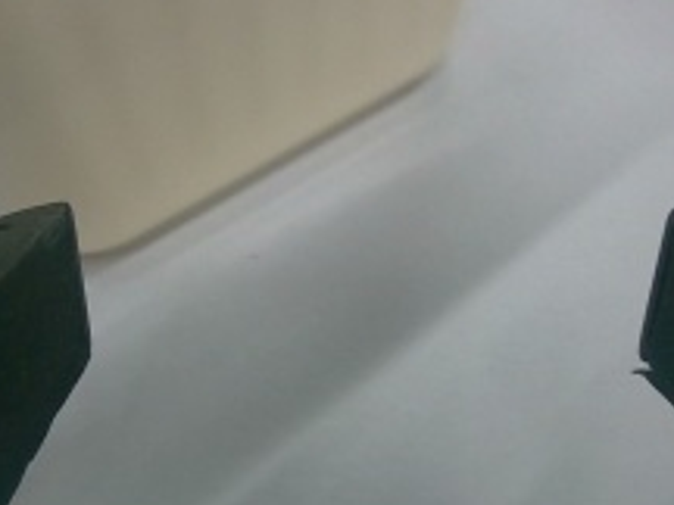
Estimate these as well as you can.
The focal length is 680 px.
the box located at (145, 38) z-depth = 11.8 cm
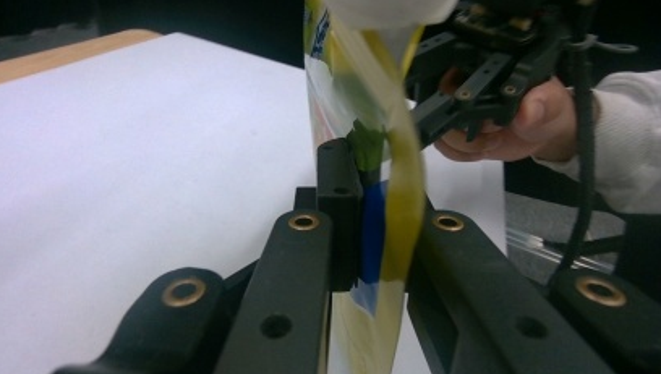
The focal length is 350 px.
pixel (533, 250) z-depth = 133.3 cm
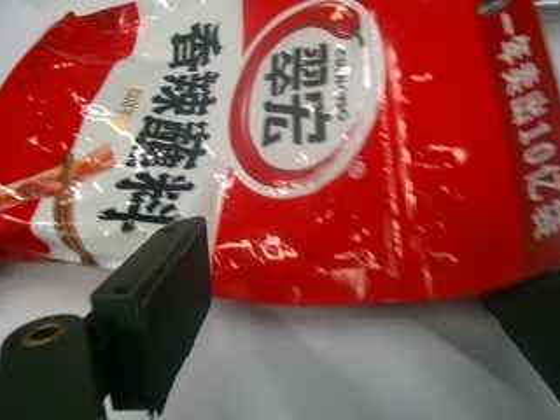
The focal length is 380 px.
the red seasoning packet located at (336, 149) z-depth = 10.9 cm
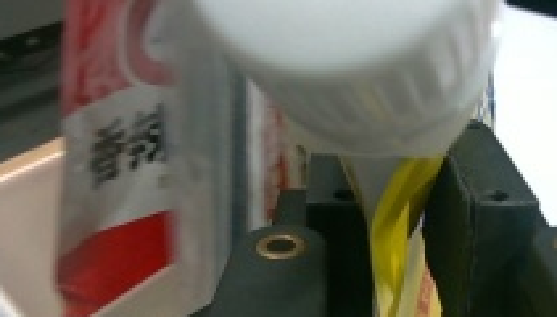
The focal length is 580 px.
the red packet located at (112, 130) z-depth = 23.1 cm
